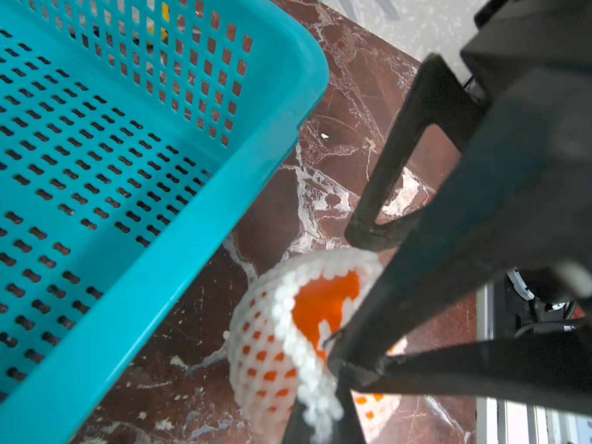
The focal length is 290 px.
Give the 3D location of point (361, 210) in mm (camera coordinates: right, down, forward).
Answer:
(30, -5, 127)

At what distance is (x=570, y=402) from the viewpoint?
0.054 metres

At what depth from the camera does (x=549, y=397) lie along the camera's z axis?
56mm

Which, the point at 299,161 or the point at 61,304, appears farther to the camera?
the point at 299,161

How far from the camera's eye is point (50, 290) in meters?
0.176

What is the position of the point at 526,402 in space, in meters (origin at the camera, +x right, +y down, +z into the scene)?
(0.052, 0.038, 0.060)

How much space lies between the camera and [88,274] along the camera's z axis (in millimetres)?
182

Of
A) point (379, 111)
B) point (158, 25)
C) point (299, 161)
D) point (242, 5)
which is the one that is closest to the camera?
point (242, 5)

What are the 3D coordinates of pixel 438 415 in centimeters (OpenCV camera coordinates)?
(10.2, 12.9, 19.7)

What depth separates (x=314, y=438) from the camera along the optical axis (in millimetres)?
69

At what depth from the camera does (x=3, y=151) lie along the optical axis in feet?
0.648

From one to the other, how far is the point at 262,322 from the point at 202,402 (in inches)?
3.67

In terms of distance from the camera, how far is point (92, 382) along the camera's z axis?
79mm

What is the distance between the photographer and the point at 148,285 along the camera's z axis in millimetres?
92

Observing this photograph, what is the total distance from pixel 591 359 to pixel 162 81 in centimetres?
25.4

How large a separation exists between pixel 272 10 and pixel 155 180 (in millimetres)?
128

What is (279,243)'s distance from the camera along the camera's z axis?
8.77 inches

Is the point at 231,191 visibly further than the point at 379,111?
No

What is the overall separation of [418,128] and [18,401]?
0.451ft

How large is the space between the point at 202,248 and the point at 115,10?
18.2cm

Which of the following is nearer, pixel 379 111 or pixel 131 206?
pixel 131 206

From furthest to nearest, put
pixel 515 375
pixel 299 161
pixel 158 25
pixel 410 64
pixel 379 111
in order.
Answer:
pixel 410 64 → pixel 379 111 → pixel 299 161 → pixel 158 25 → pixel 515 375

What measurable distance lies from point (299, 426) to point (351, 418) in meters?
0.013
